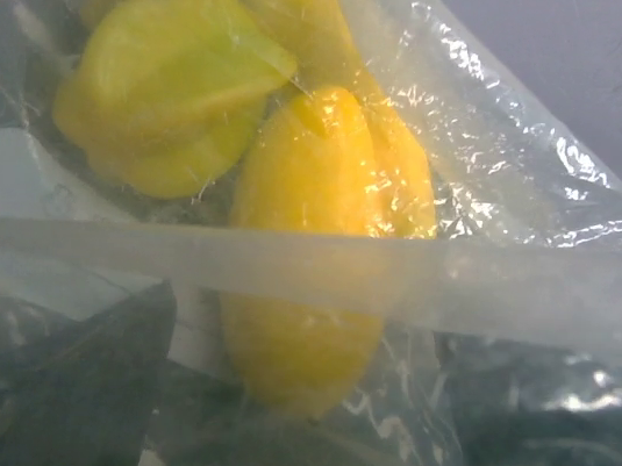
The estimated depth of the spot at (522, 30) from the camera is 50.3cm.
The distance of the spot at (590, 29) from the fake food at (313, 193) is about 48.9cm.
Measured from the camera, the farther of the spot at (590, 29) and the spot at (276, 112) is the spot at (590, 29).
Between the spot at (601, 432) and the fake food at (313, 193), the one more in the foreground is the spot at (601, 432).
